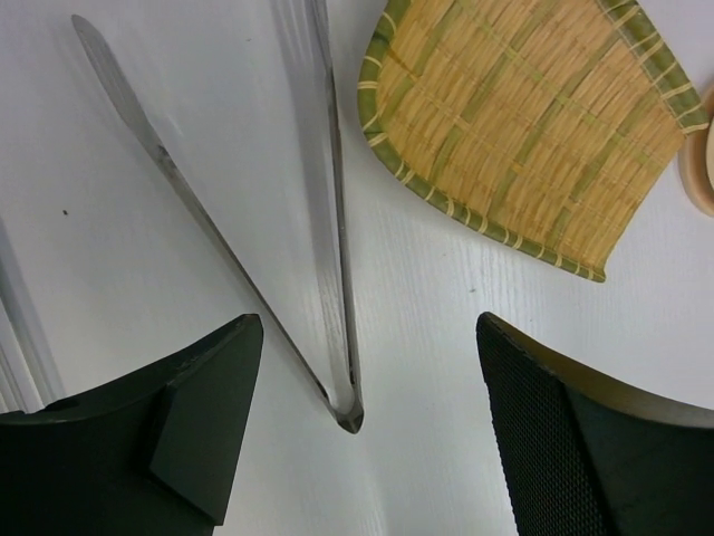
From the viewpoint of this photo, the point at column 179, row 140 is 10 inches away.
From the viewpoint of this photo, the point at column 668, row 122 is 11 inches away.
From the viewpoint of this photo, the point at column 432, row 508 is 13 inches away.
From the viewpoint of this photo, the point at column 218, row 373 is 4 inches away.
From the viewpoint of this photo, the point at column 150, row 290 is 10 inches away.
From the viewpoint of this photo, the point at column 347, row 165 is 11 inches away.
